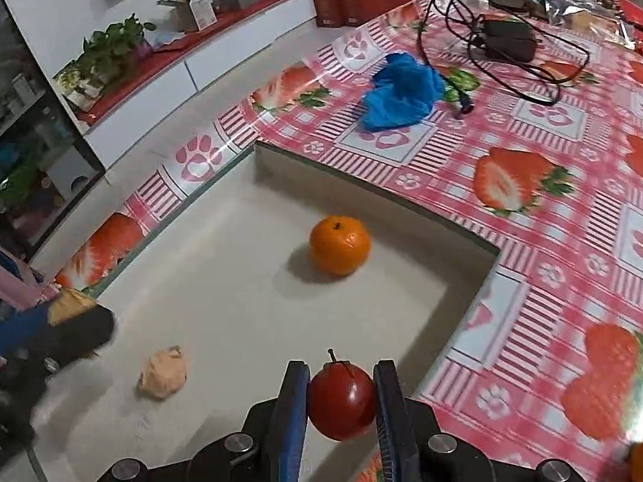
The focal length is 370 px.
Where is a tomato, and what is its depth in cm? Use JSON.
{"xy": [342, 396], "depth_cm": 9.5}
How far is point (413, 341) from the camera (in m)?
0.204
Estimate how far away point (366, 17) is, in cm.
173.8
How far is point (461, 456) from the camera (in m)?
0.066
